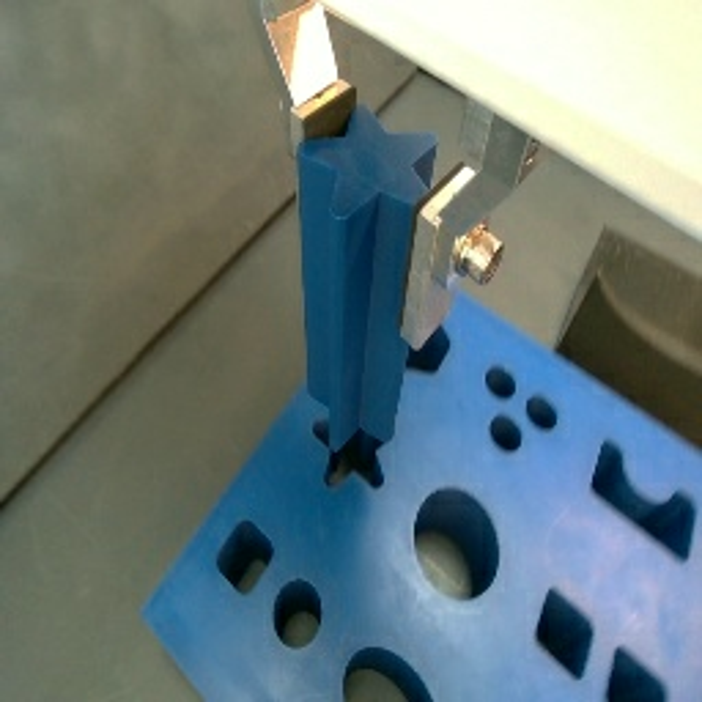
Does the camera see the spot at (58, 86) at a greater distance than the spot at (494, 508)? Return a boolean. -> true
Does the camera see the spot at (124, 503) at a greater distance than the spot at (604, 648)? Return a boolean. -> true
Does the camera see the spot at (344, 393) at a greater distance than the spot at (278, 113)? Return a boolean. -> false
